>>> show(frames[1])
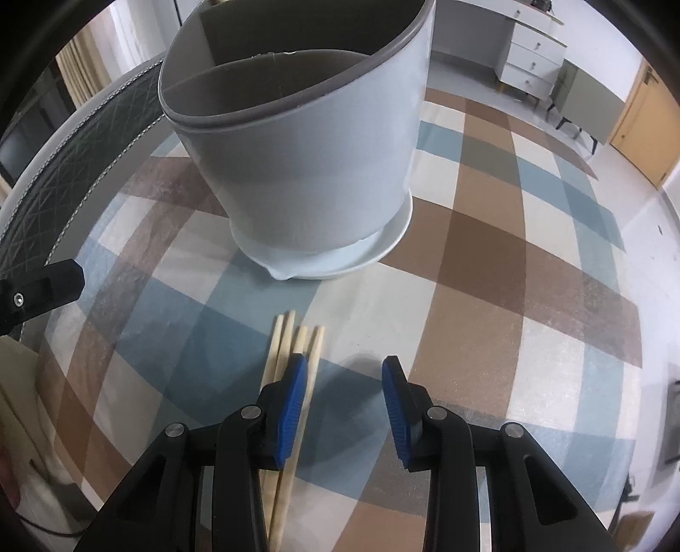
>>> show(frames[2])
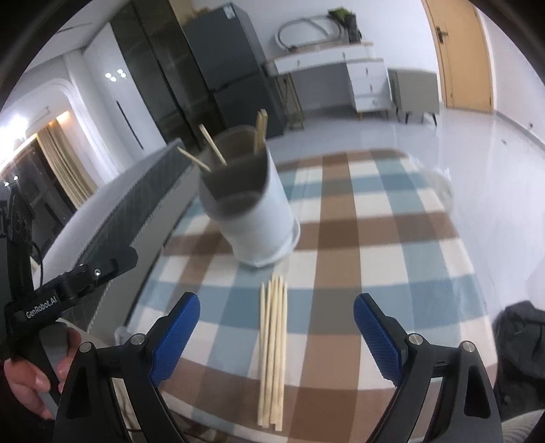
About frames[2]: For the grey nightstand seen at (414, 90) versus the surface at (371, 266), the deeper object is the grey nightstand seen at (414, 90).
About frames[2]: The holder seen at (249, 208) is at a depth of 25.8cm.
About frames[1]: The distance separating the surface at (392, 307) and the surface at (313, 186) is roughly 8.1cm.
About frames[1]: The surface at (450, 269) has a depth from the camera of 15.0cm.
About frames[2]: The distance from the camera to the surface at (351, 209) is 34.2cm.
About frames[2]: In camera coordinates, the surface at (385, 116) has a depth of 151.6cm.
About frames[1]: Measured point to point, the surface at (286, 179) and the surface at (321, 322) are 8.0cm apart.
